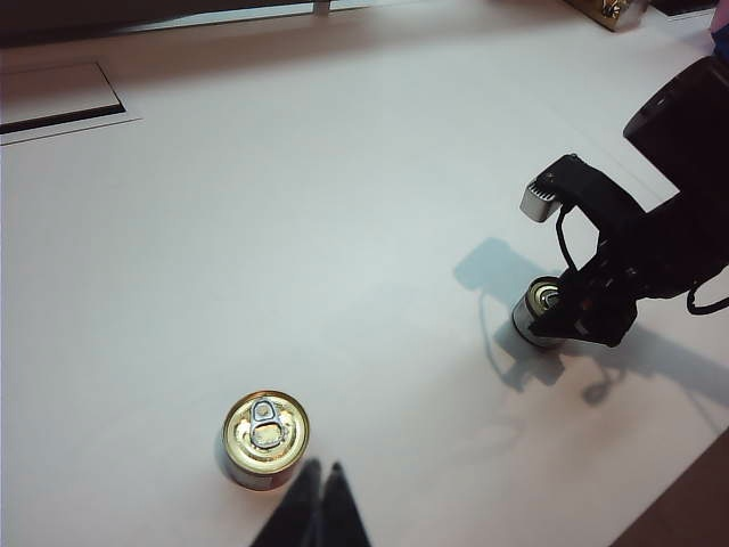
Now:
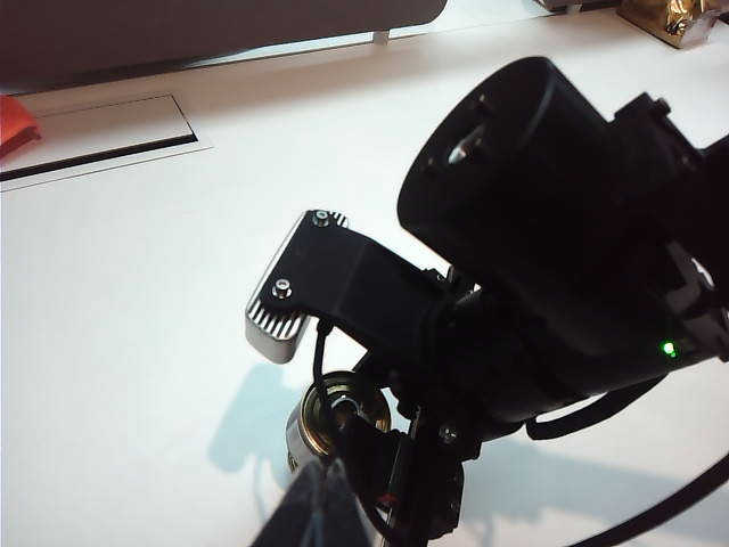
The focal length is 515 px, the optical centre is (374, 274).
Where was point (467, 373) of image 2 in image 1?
moved
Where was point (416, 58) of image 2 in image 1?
[358, 32]
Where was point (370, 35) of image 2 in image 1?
[311, 6]
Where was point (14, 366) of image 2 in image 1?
out of view
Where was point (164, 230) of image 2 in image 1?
[89, 207]
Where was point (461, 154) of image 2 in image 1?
moved
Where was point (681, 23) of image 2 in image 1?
[616, 6]
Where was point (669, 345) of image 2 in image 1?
moved
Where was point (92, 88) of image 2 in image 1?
[9, 54]
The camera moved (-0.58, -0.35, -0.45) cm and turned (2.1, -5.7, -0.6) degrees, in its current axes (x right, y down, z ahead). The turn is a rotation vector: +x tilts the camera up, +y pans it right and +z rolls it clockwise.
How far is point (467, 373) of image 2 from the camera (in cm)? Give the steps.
Same point in image 1: it moved, so can't triangulate
Estimated depth ≈ 21.5 cm
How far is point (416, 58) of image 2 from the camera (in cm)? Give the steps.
Same point in image 1: (358, 32)
Lens distortion: small
Corrected for the turn = (358, 32) rotated by (-2.1, 5.7, 0.6) degrees = (412, 54)
Parallax in x = 412 − 416 = -4 px, too small to triangulate
Estimated depth ≈ 75.3 cm
